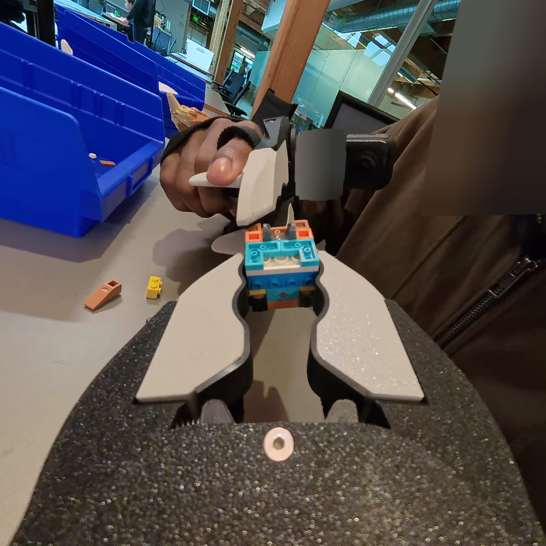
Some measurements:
[request] Of the model near <281, 266> and pixel <514, 327>, which is a longer way from the camera?
[reply] pixel <514, 327>
[request] distance from camera to pixel <139, 24>? [inches]
[reply] 147.0
[request] What's the range from the camera to pixel <47, 126>? [inches]
[reply] 6.5
[request] Which is the more faraway one, pixel <232, 162> or pixel <348, 114>?
[reply] pixel <348, 114>
[request] Can you tell how far pixel <221, 25> is from the camera? [inches]
[reply] 195.6
